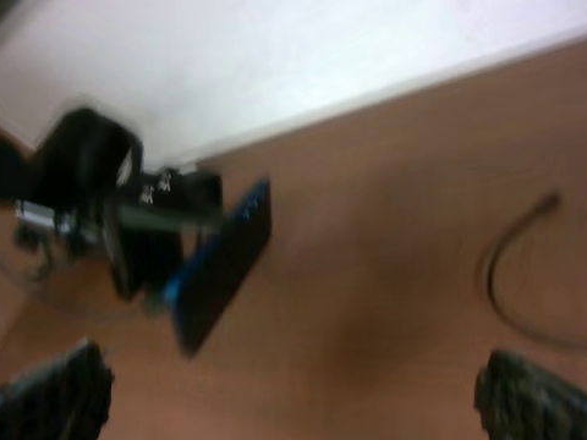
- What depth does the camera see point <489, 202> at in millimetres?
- Looks like 404 millimeters.
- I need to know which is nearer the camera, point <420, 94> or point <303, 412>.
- Point <303, 412>.
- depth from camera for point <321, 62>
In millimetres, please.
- Roughly 589 millimeters.
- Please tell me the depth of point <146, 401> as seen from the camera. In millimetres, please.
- That's 503 millimeters.
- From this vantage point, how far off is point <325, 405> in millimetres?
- I'd say 372 millimeters.
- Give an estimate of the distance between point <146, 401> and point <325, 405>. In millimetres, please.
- Around 260 millimeters.
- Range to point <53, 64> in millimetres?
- Close to 725 millimeters.
